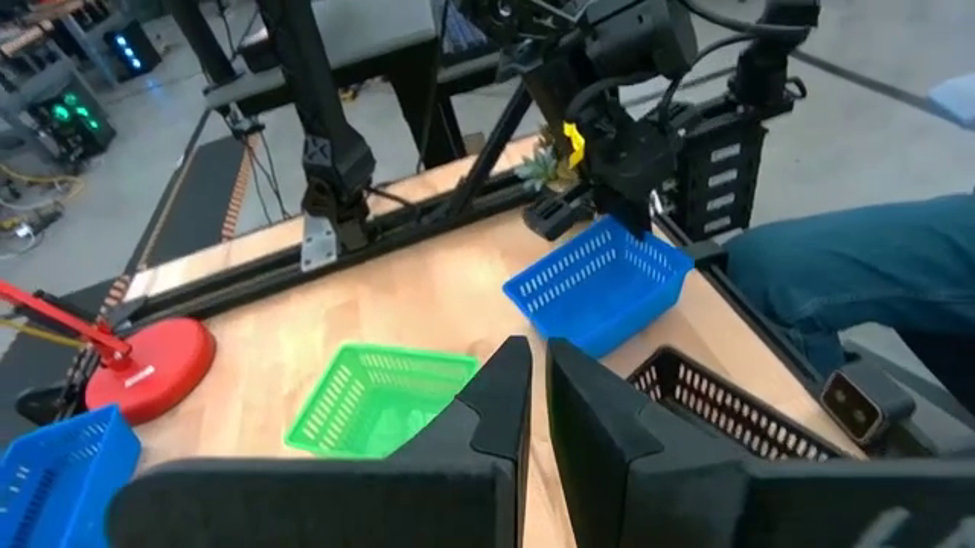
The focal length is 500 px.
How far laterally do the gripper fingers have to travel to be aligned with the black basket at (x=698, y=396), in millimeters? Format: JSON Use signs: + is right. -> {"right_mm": 156}
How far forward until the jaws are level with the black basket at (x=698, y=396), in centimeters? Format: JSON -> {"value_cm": 24.4}
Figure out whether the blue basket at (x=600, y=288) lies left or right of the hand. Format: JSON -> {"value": "right"}
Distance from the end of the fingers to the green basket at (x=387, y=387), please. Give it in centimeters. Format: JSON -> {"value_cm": 41.7}
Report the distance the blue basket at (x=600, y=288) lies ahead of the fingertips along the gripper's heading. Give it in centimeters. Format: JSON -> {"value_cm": 39.8}
